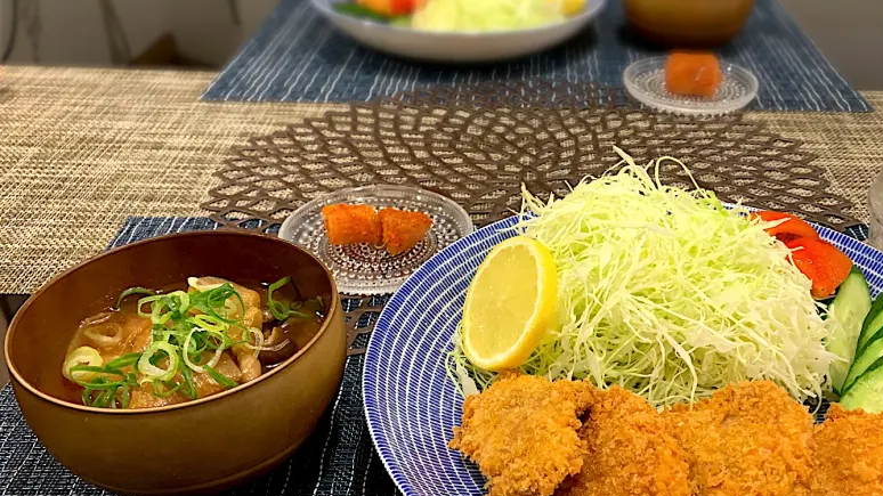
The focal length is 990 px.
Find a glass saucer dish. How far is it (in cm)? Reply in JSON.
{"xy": [375, 259], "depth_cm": 44.6}
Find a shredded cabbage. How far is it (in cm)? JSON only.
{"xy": [666, 293], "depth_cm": 39.7}
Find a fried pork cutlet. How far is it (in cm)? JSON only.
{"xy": [742, 472], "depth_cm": 31.6}
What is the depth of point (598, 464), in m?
0.32
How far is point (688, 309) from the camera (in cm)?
39.4
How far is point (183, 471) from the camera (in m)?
0.31
